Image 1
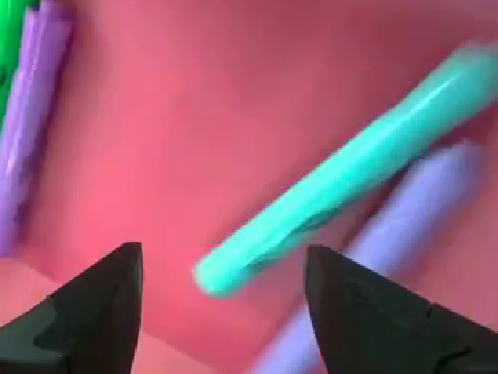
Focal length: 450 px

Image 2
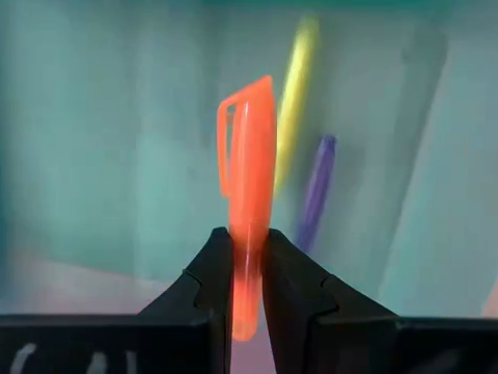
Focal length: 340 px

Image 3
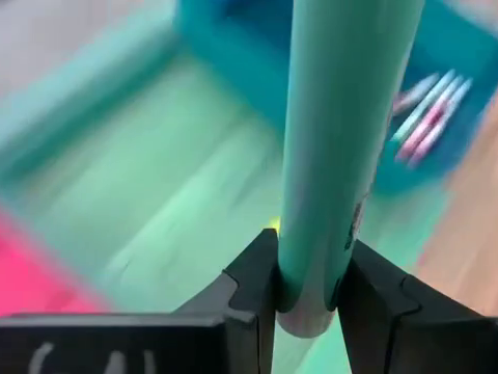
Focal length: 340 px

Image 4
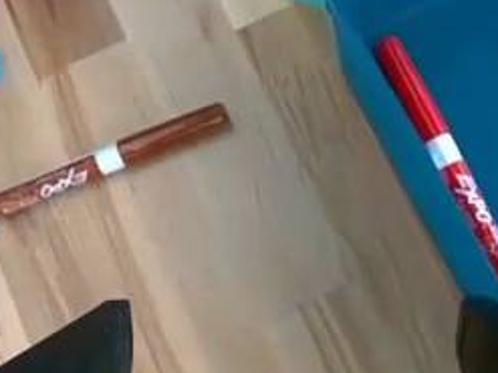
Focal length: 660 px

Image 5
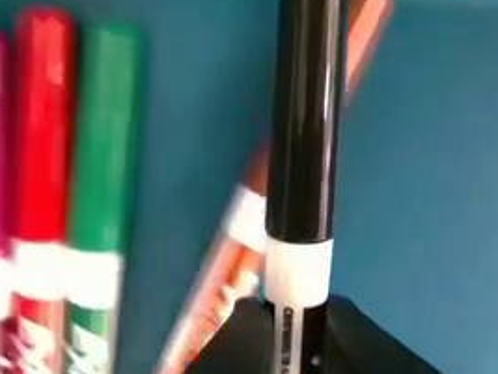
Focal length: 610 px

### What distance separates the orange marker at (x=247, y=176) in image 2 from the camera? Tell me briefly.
It's 0.087 m away.

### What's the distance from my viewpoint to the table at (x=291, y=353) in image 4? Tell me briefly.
Somewhere near 0.252 m.

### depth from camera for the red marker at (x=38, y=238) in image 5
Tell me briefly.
About 0.122 m.

